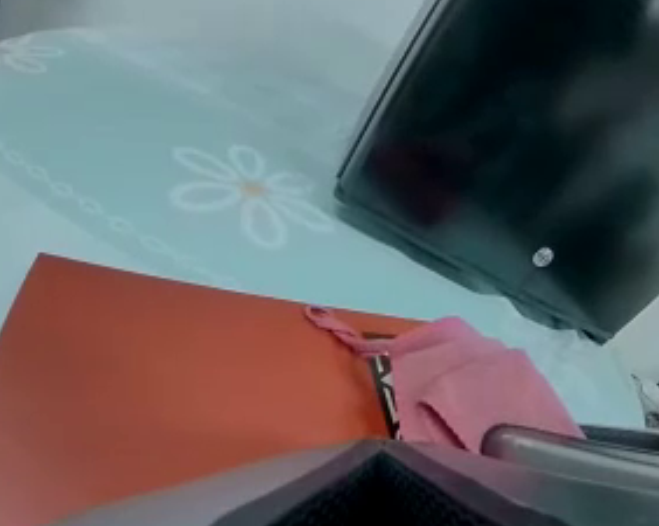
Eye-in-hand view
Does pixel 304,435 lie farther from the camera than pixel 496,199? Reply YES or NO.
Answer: NO
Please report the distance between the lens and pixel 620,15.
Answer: 18.0 centimetres
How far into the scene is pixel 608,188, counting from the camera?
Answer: 26.0 centimetres
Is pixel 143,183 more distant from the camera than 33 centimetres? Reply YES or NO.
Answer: NO
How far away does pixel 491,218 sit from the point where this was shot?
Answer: 30.0 centimetres
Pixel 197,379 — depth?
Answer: 13.7 centimetres
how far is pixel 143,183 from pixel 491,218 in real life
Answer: 29.8 centimetres
